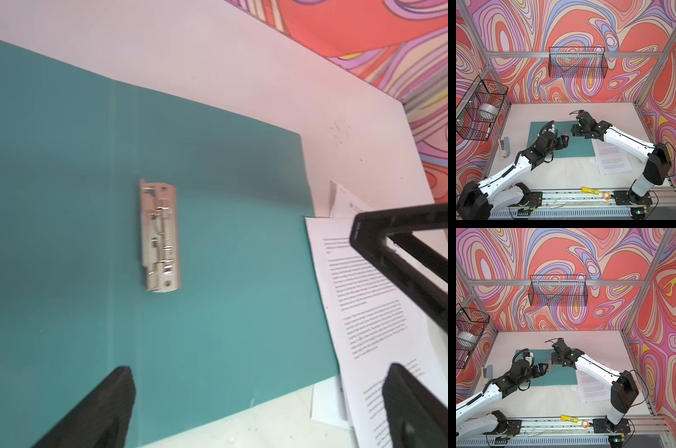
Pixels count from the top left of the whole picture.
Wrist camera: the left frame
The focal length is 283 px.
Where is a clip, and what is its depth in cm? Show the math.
Location: (160, 235)
Opposite edges: (157, 182), (162, 292)
Span in the image = sqrt((162 - 157)**2 + (292 - 182)**2) = 110 px
Actual span ~ 9.9 cm
Depth = focal length * actual span / span in the image = 283 * 9.9 / 110 = 25.5 cm
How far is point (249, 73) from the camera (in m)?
0.417
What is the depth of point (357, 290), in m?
0.396
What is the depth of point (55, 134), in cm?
24.3
